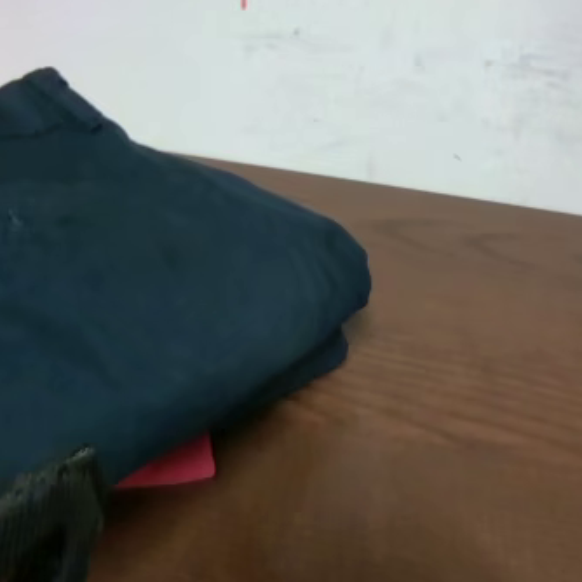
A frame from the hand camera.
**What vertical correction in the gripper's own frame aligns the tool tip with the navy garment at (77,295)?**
down by 2.8 centimeters

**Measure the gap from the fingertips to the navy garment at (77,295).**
15.9 centimeters

